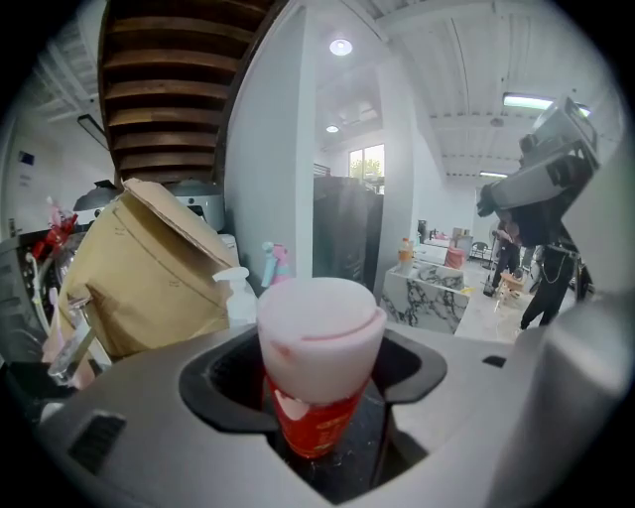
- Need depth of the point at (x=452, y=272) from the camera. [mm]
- 834 mm
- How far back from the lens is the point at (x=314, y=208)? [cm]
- 83.7 cm
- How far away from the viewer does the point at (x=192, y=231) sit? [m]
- 0.227 m
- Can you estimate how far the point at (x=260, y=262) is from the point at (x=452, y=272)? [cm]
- 138.7 cm
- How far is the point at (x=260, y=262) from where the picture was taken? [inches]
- 40.8 in
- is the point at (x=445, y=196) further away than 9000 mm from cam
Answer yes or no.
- no
